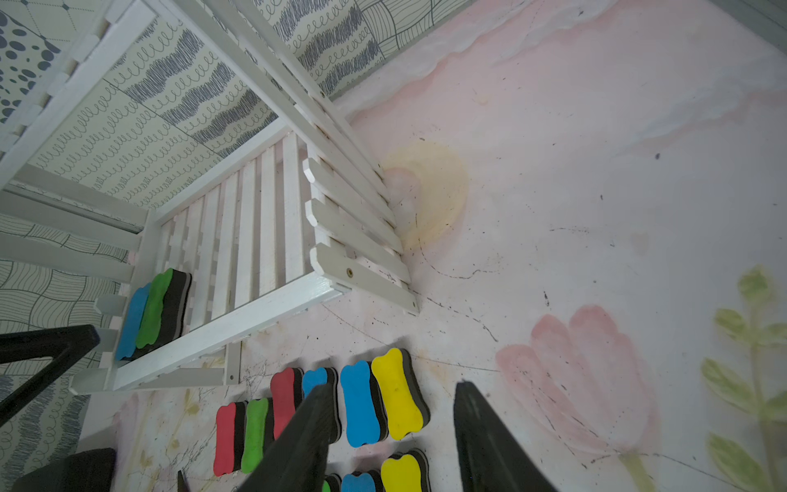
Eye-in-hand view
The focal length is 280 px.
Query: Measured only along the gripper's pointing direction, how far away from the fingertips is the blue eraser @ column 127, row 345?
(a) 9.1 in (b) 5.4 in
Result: b
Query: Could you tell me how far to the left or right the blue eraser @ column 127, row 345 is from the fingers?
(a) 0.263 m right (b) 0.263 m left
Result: b
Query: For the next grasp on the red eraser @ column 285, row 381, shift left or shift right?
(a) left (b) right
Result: a
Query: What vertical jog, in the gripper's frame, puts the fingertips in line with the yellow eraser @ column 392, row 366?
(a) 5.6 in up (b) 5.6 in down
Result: b
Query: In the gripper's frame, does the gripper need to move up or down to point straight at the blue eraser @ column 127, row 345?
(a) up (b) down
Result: b
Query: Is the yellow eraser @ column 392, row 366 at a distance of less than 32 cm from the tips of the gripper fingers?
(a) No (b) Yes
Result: b
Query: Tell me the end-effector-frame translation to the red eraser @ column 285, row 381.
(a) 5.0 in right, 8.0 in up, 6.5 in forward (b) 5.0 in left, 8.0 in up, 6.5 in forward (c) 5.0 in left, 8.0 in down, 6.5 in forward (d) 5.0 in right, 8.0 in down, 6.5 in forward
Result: c
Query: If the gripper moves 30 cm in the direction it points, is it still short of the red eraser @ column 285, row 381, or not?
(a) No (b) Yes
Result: a
